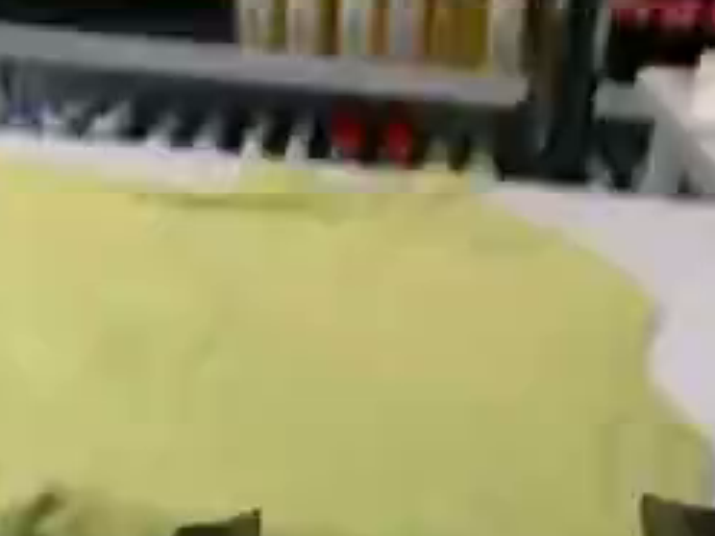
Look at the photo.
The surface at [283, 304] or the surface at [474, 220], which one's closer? the surface at [283, 304]
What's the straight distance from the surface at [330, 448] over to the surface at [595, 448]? about 10.0 centimeters
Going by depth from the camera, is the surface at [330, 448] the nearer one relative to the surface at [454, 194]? yes
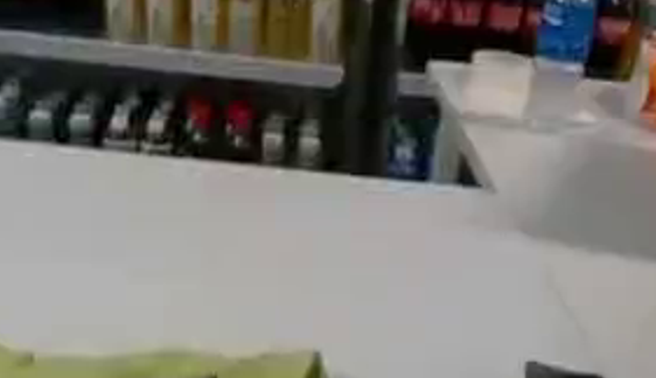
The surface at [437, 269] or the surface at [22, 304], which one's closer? the surface at [22, 304]
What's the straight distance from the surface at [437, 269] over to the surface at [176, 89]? about 115.3 centimeters
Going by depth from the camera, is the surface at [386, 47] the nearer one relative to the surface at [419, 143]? yes
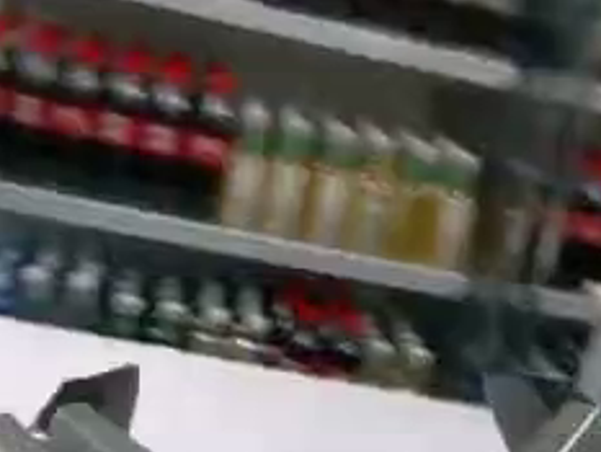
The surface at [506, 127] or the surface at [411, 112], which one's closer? the surface at [506, 127]
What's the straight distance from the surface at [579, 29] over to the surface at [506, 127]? about 20.9 centimeters
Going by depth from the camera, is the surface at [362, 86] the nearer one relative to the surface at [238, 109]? no
